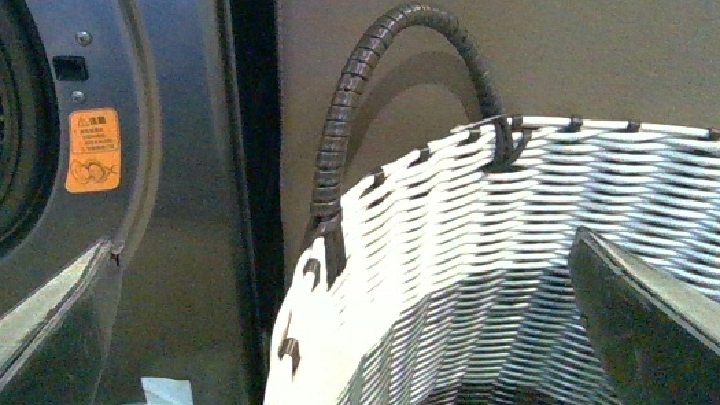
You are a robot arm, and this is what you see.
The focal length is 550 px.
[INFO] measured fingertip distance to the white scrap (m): 0.417
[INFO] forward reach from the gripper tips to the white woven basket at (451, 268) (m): 0.180
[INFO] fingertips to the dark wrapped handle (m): 0.138
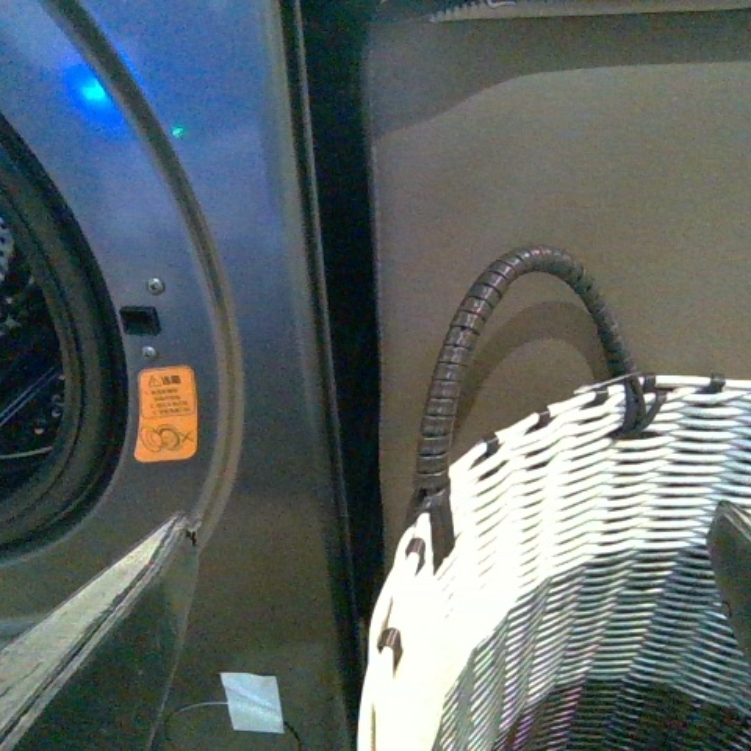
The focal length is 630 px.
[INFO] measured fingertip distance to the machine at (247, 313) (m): 0.222
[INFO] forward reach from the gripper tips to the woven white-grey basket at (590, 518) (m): 0.182
